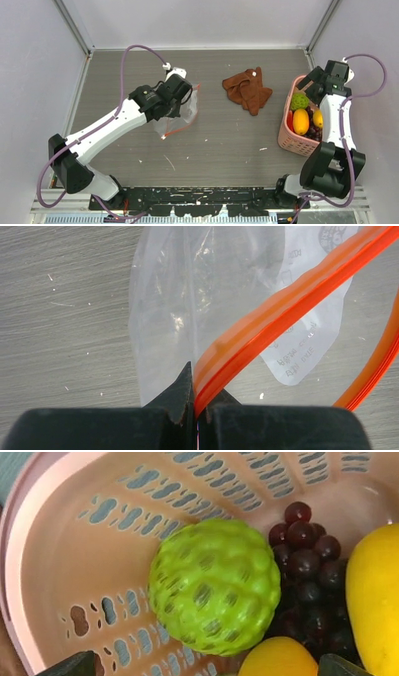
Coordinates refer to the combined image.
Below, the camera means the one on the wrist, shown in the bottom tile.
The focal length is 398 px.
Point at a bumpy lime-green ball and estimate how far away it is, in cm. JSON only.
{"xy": [214, 585], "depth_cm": 19.5}
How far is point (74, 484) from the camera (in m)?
0.138
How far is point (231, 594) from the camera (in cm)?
19.5
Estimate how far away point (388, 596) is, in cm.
18.2
